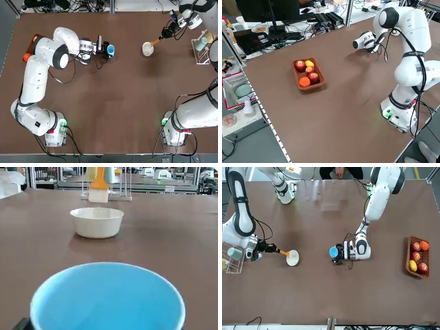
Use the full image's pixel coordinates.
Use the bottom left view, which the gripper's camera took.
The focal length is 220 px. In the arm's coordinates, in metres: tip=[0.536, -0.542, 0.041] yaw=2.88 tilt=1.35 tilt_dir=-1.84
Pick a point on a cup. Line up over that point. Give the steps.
Cup: at (108, 321)
Spot straight below the gripper: (101, 321)
Error right in the picture ≈ 0.004 m
Error up in the picture ≈ 0.000 m
Picture right, in the arm's axes = (cos(yaw), sin(yaw)) = (cos(2.88), sin(2.88)) = (-0.966, 0.259)
Picture up, in the arm's axes = (-sin(yaw), cos(yaw)) = (-0.259, -0.966)
Move = error right * picture right + error up * picture up = 0.004 * (-0.966, 0.259) + 0.000 * (-0.259, -0.966) = (-0.004, 0.001) m
Goal = tip + move = (0.536, -0.542) + (-0.004, 0.001) = (0.532, -0.541) m
Length of the move = sqrt((-0.004)^2 + 0.001^2) = 0.004 m
Lined up already (within 0.02 m)? 0.004 < 0.02, so yes
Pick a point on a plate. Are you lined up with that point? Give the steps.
Plate: at (96, 221)
Spot straight below the gripper: (101, 321)
Error right in the picture ≈ -0.029 m
Error up in the picture ≈ 0.307 m
Picture right, in the arm's axes = (cos(yaw), sin(yaw)) = (cos(2.88), sin(2.88)) = (-0.966, 0.259)
Picture up, in the arm's axes = (-sin(yaw), cos(yaw)) = (-0.259, -0.966)
Move = error right * picture right + error up * picture up = -0.029 * (-0.966, 0.259) + 0.307 * (-0.259, -0.966) = (-0.051, -0.304) m
Goal = tip + move = (0.536, -0.542) + (-0.051, -0.304) = (0.485, -0.846) m
Length of the move = sqrt((-0.051)^2 + (-0.304)^2) = 0.308 m
Lined up (within 0.02 m)? 0.308 >= 0.02, so no
